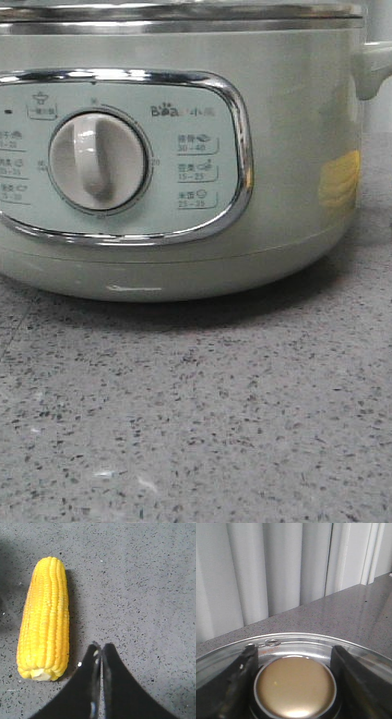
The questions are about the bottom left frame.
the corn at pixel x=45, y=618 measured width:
4.9 cm
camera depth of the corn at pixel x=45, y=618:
24.8 cm
